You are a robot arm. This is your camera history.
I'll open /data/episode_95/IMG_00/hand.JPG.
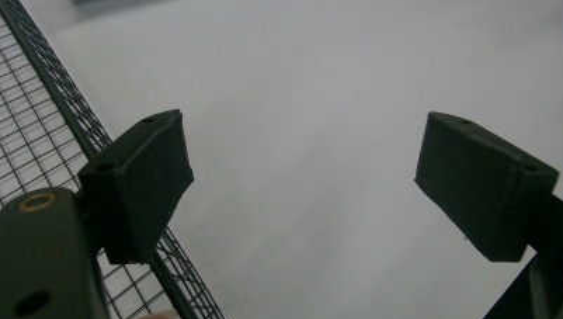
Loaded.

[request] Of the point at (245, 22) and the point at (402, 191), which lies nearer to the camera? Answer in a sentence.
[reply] That's the point at (402, 191).
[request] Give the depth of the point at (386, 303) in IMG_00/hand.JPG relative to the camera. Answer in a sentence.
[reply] It's 6.3 in away.
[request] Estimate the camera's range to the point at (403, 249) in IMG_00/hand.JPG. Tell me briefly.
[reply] 6.8 in or so.
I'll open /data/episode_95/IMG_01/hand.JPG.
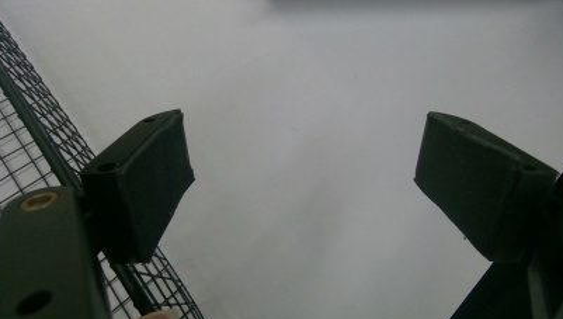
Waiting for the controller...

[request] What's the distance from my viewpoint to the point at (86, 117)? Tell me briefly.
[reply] About 7.8 in.
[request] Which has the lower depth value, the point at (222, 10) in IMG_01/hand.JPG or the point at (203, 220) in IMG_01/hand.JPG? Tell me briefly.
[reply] Looks like the point at (203, 220) in IMG_01/hand.JPG.
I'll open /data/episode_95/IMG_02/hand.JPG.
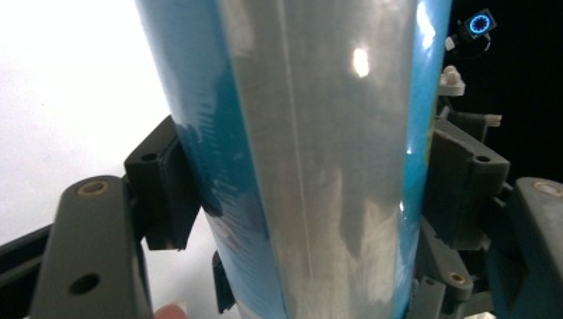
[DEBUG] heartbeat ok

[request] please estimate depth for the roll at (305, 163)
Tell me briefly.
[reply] Approximately 2.5 in.
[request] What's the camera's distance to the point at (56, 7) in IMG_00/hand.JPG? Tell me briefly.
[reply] 10.0 in from the camera.
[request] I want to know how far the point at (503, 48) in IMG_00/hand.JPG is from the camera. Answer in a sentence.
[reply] It's about 9.8 in away.
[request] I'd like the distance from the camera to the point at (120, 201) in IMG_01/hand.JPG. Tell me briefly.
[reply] About 2.8 in from the camera.
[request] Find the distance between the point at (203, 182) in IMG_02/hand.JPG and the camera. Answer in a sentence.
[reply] The camera is 3.1 in from the point at (203, 182) in IMG_02/hand.JPG.
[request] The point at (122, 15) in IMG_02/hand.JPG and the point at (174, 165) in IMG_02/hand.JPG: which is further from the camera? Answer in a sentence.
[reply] My answer is the point at (122, 15) in IMG_02/hand.JPG.
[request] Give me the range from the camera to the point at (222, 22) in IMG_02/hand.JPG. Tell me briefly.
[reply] About 2.1 in.
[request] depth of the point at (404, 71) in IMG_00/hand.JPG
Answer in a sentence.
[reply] I'd say 9.2 in.
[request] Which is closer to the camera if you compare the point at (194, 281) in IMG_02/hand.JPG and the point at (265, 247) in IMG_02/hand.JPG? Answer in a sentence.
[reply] The point at (265, 247) in IMG_02/hand.JPG is nearer.
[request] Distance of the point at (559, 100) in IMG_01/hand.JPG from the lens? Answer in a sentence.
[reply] It's 8.8 in away.
